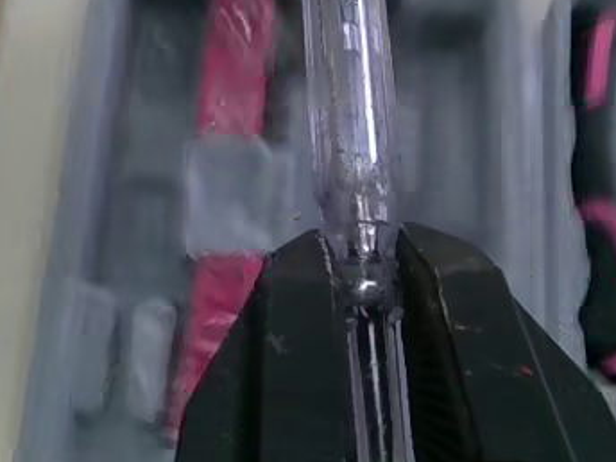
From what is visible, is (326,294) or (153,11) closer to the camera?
(326,294)

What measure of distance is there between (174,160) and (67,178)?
0.094 ft

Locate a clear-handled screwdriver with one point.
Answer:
[344, 86]

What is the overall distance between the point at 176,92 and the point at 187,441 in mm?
149

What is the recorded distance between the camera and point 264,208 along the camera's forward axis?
0.18 metres

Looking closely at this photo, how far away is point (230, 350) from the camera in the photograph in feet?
0.23

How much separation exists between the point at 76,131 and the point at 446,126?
101 millimetres

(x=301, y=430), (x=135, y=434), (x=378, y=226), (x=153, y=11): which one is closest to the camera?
(x=301, y=430)

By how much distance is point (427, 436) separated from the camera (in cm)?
7.0

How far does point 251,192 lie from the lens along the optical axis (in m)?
0.18

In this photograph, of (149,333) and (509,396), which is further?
(149,333)

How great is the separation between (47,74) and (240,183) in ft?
0.24

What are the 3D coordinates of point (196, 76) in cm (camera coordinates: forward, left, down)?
(19.8, 3.2, -4.4)

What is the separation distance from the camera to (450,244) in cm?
8.6

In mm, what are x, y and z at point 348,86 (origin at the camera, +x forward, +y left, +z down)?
(105, -6, -22)

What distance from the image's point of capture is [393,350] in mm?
89

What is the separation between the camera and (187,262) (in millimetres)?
180

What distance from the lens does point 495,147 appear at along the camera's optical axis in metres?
0.19
